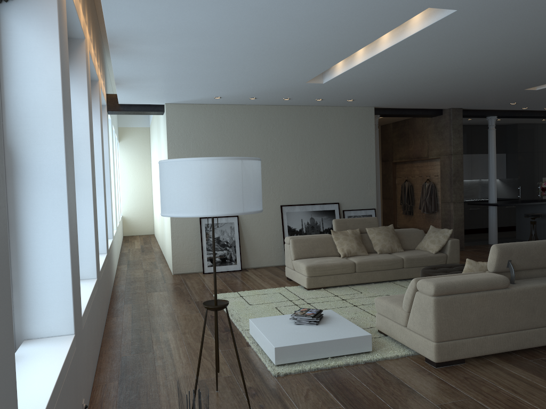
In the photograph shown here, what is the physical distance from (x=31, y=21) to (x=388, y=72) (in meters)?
4.75

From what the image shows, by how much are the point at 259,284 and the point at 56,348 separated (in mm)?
4813

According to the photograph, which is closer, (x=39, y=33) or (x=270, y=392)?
(x=39, y=33)

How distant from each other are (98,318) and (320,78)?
14.7ft

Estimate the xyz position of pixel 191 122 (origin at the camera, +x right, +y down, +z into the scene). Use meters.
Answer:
(-1.43, -1.44, 8.31)

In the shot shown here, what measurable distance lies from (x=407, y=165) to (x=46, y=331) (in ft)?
33.3

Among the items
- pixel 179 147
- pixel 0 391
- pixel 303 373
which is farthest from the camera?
pixel 179 147

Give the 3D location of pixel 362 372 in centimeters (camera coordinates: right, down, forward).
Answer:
(72, 136, 382)

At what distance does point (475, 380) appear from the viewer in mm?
3604

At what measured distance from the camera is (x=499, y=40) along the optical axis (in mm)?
5031

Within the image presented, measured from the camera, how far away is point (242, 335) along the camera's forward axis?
16.0ft

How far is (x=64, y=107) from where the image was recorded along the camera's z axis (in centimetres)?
284

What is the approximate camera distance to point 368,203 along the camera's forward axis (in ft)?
30.7

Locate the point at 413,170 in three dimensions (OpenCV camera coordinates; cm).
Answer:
(339, -83, 1142)

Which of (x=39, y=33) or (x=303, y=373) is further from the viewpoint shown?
(x=303, y=373)

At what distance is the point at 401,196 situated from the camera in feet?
39.0

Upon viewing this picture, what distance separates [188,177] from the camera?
115 inches

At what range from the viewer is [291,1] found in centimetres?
377

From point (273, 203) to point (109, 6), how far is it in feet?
17.8

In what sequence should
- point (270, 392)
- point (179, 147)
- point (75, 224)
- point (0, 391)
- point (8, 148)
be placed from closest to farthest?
point (0, 391) < point (8, 148) < point (75, 224) < point (270, 392) < point (179, 147)

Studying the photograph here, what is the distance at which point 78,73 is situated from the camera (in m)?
4.52

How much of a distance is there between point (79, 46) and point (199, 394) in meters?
3.78

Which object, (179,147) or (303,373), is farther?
(179,147)
